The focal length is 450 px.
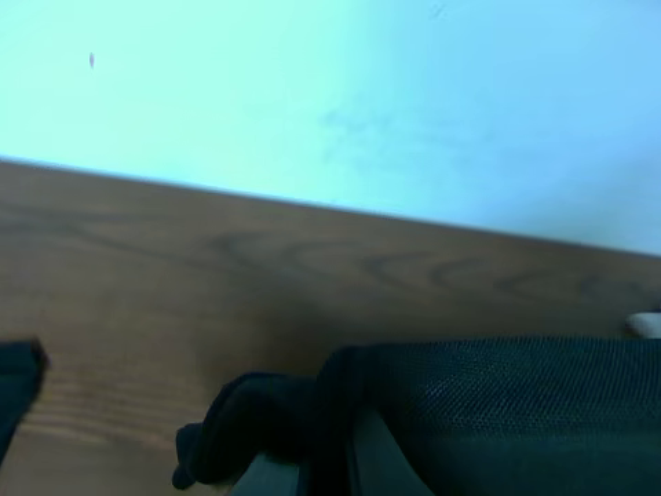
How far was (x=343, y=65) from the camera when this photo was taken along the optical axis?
0.503 m

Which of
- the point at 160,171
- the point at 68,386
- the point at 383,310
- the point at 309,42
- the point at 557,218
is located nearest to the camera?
the point at 68,386

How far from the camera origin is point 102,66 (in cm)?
49.9

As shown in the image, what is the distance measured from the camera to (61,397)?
413mm

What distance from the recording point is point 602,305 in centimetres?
65.5

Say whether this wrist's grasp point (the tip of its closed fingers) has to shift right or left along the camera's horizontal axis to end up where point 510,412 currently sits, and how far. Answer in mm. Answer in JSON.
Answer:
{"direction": "right", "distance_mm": 52}

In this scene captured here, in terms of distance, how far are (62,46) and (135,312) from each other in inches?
11.92

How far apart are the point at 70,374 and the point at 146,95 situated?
1.055 feet

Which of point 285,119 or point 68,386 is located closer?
point 68,386

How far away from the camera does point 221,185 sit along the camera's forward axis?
631mm

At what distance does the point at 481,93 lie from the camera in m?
0.530

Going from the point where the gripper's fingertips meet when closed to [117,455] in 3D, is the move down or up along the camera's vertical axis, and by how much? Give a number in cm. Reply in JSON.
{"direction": "down", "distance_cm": 15.2}

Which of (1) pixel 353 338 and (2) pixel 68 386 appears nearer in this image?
(2) pixel 68 386

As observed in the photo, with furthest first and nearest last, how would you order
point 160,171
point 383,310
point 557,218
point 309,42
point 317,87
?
point 557,218, point 160,171, point 383,310, point 317,87, point 309,42

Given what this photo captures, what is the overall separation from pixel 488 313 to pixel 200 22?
492 mm

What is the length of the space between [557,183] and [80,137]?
64.8cm

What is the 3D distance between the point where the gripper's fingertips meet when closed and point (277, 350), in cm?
41.1

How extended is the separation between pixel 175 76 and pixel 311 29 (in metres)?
0.166

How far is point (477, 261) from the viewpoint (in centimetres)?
65.7

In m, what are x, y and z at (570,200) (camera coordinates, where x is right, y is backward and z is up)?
(0.350, -0.658, 0.070)

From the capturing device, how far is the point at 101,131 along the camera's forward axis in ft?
1.844

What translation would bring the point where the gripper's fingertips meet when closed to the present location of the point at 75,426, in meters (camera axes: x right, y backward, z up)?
(-0.230, -0.304, -0.129)

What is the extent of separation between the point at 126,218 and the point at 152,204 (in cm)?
3.9

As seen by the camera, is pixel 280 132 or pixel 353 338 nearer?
pixel 353 338

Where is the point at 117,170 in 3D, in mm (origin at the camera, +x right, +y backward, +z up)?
(-294, -608, 107)

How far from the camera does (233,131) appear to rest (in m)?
0.565

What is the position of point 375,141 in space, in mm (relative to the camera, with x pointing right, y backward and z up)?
(57, -578, 137)
